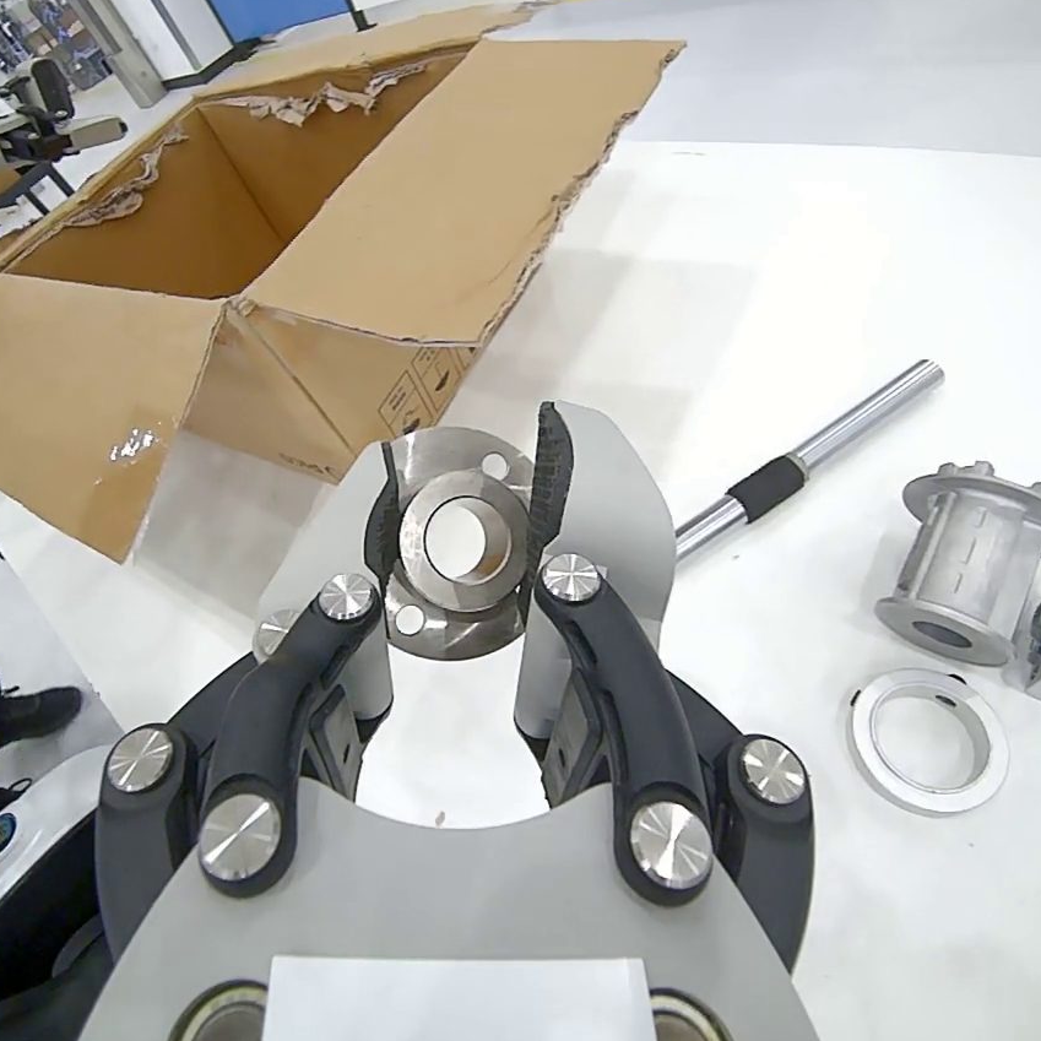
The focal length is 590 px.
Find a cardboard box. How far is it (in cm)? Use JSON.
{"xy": [287, 278], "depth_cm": 25.3}
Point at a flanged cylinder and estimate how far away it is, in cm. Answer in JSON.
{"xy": [963, 589], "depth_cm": 19.6}
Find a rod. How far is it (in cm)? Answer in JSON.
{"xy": [784, 476], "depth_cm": 27.4}
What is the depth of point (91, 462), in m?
0.256
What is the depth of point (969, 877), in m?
0.182
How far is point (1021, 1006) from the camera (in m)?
0.157
